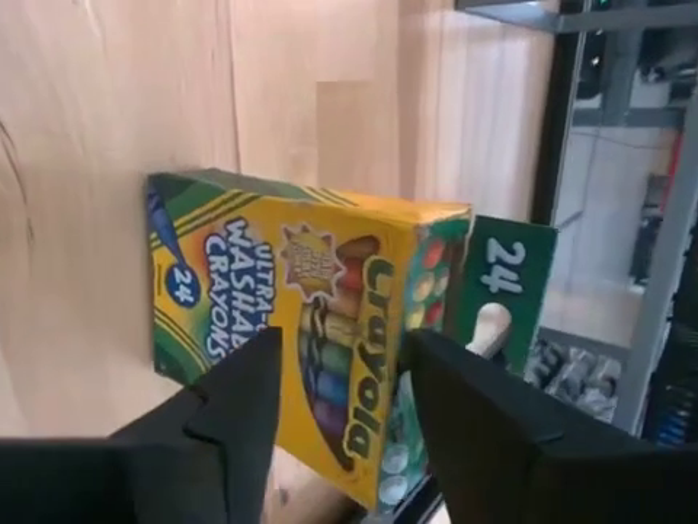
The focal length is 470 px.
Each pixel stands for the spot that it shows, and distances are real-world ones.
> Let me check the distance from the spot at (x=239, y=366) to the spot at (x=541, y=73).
44.4 cm
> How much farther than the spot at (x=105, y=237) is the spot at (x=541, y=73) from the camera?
29.5 cm
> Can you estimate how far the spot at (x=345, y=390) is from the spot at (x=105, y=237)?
8.8 cm
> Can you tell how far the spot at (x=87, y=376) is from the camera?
14.4 cm
